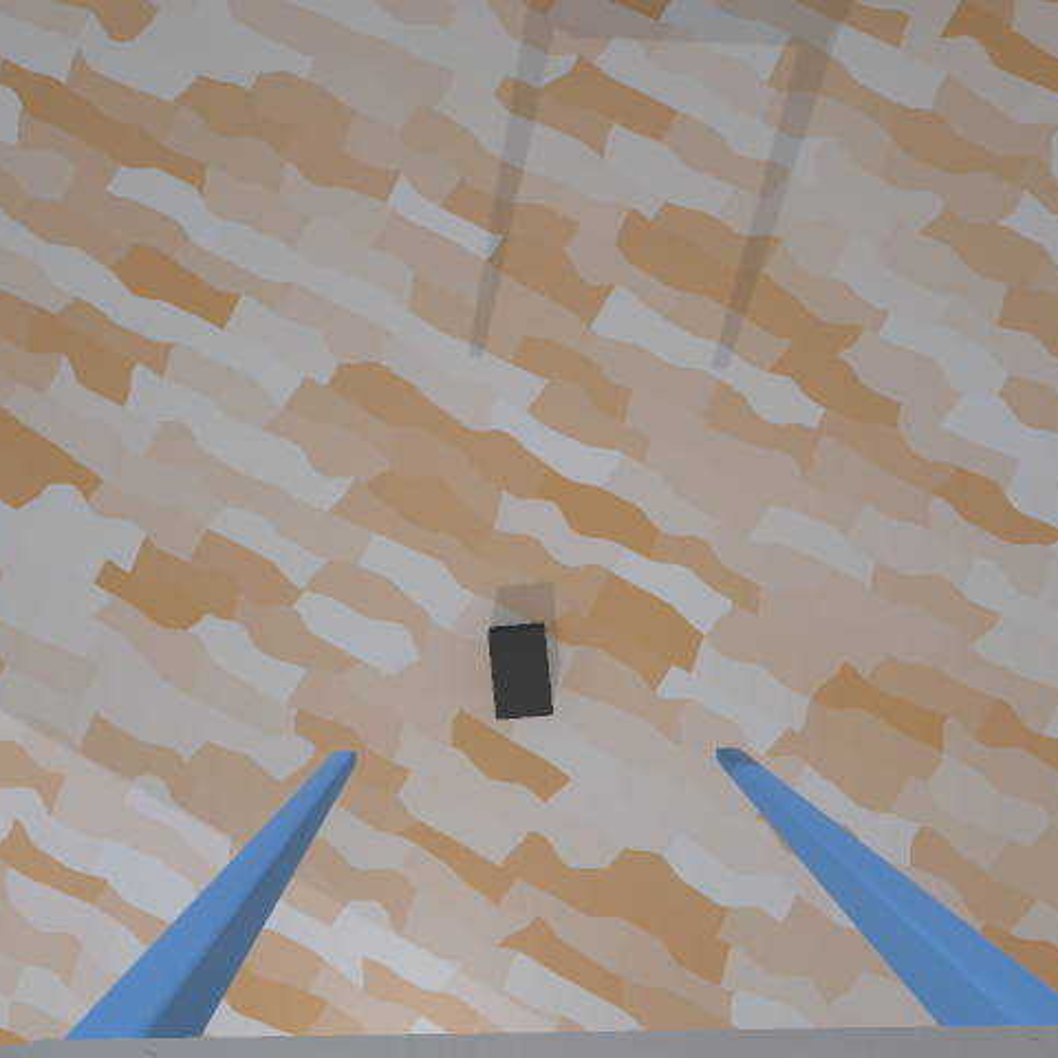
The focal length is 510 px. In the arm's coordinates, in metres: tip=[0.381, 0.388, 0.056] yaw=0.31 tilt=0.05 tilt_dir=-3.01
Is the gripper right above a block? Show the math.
Block: at (521, 671)
Going straight down, the gripper lands at: (532, 671)
Gap right in the image ≈ -0.005 m
Gap up in the image ≈ 0.001 m
Image right, in the arm's axes = (cos(yaw), sin(yaw)) = (cos(0.31), sin(0.31)) = (0.952, 0.305)
Image up, in the arm's axes = (-sin(yaw), cos(yaw)) = (-0.305, 0.952)
Move = gap right × image right + gap up × image up = -0.005 × (0.952, 0.305) + 0.001 × (-0.305, 0.952) = (-0.005, -0.001) m
Target = tip + move = (0.381, 0.388) + (-0.005, -0.001) = (0.376, 0.387) m
Length of the move = √((-0.005)² + (-0.001)²) = 0.005 m
Lined up (within 0.02 m)? 0.005 < 0.02, so yes
